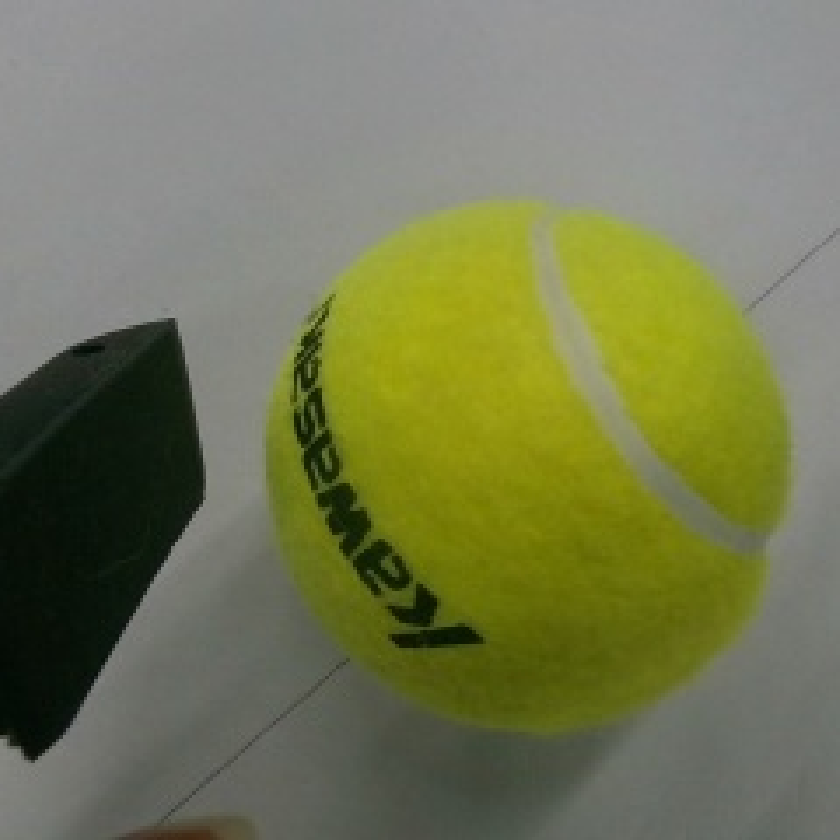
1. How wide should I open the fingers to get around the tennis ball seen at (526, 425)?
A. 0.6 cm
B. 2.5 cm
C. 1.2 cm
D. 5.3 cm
D. 5.3 cm
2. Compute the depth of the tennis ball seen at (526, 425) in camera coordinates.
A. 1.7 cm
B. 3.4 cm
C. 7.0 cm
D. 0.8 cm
C. 7.0 cm
